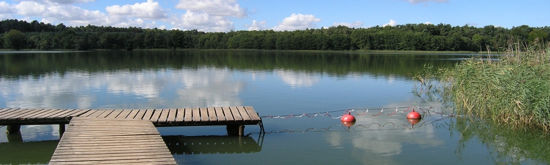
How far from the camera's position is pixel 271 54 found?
70.4 meters

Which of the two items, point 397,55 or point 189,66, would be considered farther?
point 397,55

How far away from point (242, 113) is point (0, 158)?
15.7 ft

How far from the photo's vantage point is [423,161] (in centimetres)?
806

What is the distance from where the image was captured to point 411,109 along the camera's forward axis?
13.9 m

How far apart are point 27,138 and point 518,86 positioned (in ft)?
37.0

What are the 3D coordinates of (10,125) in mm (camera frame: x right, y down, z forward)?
(-5754, 938, 9406)

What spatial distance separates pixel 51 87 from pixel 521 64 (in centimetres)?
1748

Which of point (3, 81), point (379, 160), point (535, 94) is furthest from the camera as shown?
point (3, 81)

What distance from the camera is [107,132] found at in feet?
25.3

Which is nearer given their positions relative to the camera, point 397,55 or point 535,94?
point 535,94

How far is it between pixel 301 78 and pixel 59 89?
1155cm

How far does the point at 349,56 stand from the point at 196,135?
1946 inches

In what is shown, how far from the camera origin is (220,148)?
8.72 metres

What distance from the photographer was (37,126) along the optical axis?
10344 mm

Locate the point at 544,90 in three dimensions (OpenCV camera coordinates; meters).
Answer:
(6.17, 0.18, 9.90)

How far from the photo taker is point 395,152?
8.55m

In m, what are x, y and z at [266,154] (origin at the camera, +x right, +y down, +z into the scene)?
(-0.16, 1.40, 8.36)

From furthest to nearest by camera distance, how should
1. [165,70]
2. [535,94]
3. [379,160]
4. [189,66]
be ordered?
[189,66] → [165,70] → [535,94] → [379,160]

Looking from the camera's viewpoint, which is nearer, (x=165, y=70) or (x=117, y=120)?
(x=117, y=120)

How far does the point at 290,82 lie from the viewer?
21250 mm

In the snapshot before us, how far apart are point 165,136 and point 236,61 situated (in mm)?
34695

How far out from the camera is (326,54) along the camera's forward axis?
7269 cm
